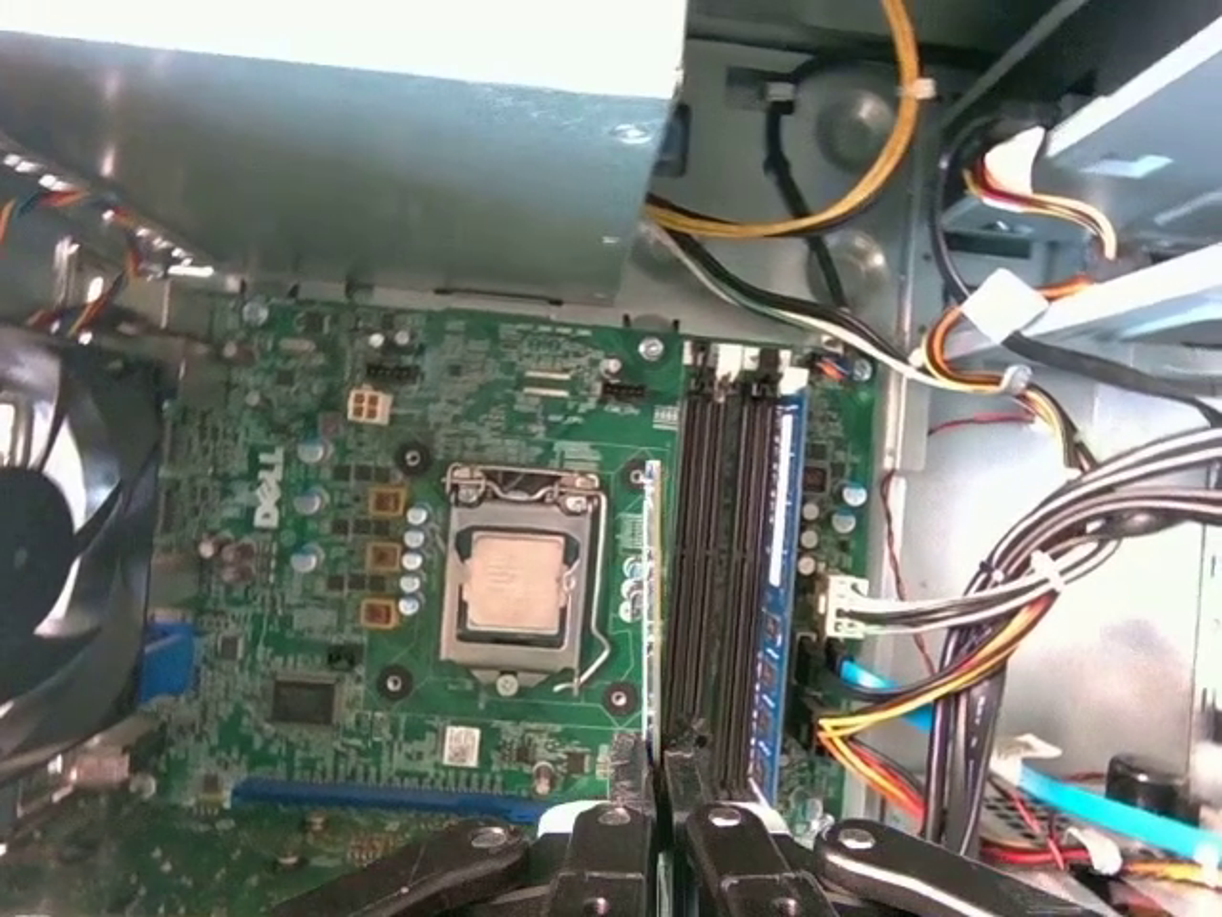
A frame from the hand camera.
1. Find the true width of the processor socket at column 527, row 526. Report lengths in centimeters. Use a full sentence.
The estimated width of the processor socket at column 527, row 526 is 5.0 cm.
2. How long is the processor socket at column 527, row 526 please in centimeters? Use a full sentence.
Lengthwise, the processor socket at column 527, row 526 comes in at around 7.1 cm.
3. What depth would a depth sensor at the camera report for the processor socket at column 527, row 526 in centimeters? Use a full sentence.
In camera coordinates, the processor socket at column 527, row 526 has a depth of 25.1 cm.
